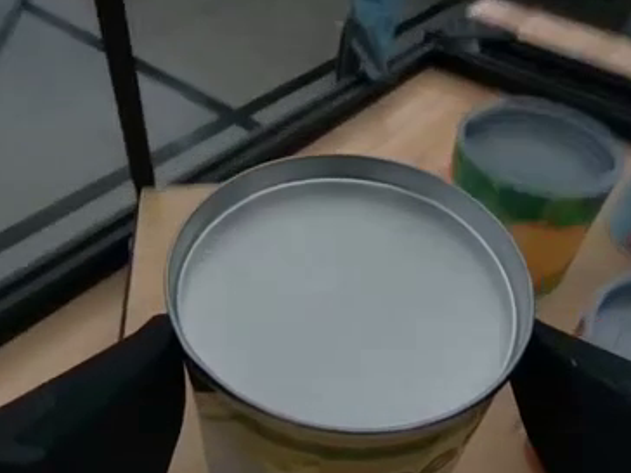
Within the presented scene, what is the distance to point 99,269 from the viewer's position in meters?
0.286

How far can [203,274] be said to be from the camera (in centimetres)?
10.8

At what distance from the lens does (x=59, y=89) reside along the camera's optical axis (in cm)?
203.7

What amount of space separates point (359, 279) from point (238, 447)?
39mm

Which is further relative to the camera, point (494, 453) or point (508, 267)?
point (494, 453)

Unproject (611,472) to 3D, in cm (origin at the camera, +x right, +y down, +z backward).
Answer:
(4.1, 3.3, -7.7)

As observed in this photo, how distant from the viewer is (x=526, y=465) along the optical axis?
0.604 ft

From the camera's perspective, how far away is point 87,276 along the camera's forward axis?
282 mm

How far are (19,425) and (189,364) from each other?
1.49 inches

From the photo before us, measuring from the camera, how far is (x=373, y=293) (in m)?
0.107

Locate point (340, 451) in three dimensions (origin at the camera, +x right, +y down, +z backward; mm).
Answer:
(4, 35, -91)

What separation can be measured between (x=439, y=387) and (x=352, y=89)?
350 mm

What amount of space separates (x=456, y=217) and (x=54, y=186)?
1.728 m

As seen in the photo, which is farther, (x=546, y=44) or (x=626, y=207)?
(x=546, y=44)

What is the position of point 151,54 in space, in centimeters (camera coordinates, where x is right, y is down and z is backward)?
(-65.5, -72.5, -225.1)

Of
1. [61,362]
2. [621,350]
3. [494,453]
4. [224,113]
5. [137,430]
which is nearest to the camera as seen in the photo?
[137,430]

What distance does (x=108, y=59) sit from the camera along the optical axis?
0.231 m

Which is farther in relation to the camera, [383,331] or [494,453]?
[494,453]

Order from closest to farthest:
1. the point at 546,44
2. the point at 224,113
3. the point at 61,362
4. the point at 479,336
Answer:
the point at 479,336
the point at 61,362
the point at 546,44
the point at 224,113

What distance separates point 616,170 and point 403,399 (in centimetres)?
15.8

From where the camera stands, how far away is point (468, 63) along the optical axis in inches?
18.38

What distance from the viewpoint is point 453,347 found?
9.9 centimetres

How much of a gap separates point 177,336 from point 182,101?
2035 mm
